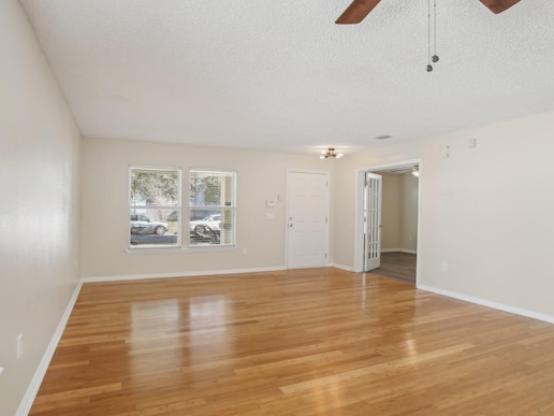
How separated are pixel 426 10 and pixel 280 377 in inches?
103

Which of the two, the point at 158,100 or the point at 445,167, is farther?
the point at 445,167

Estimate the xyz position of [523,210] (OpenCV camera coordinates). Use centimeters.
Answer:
(299, 3, 413)

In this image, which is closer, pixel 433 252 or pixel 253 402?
pixel 253 402

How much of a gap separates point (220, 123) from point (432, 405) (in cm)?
392

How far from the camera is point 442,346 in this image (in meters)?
3.11

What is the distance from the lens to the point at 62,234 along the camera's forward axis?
144 inches

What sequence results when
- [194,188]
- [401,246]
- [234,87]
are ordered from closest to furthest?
[234,87], [194,188], [401,246]

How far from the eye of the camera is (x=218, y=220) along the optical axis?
656 centimetres

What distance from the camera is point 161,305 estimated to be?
4.34 metres

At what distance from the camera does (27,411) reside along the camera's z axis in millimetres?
2042

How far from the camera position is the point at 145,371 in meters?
2.59

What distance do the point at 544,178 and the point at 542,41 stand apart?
2.16 meters

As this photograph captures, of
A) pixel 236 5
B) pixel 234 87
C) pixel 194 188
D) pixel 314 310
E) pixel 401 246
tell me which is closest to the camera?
pixel 236 5

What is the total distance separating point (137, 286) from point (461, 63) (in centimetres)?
510

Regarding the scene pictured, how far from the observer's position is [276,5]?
6.70 feet

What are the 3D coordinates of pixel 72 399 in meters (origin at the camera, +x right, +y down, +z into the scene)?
(-1.32, 1.23, 2.19)

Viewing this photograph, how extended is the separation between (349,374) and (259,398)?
0.74 meters

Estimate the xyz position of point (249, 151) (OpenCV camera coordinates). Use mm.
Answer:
(-537, -1113, 6739)

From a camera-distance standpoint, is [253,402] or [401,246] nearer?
[253,402]

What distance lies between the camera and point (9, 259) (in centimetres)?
181

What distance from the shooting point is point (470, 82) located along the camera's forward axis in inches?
123

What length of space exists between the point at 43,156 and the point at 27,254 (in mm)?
846
